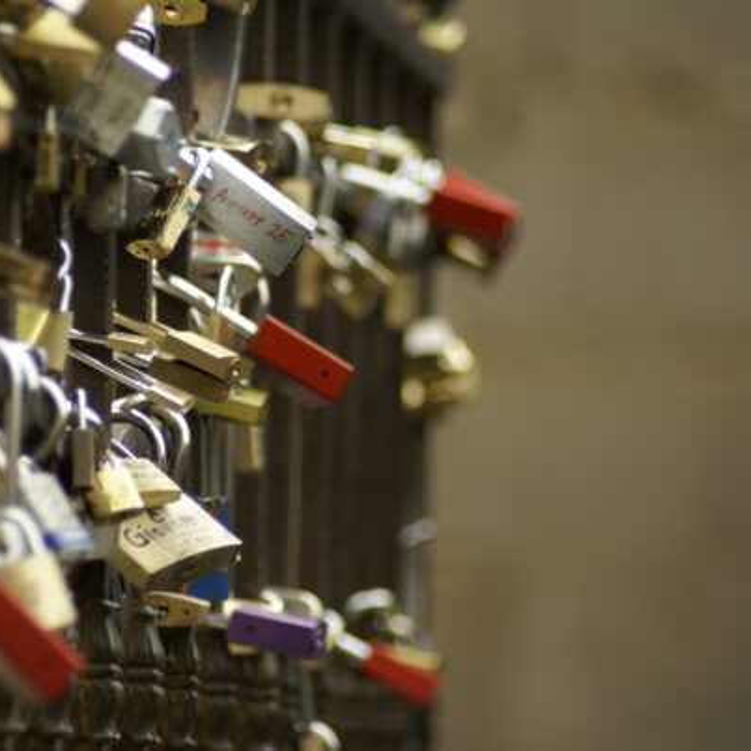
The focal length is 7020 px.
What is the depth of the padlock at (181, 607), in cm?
312.0
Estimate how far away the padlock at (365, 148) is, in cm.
345.0
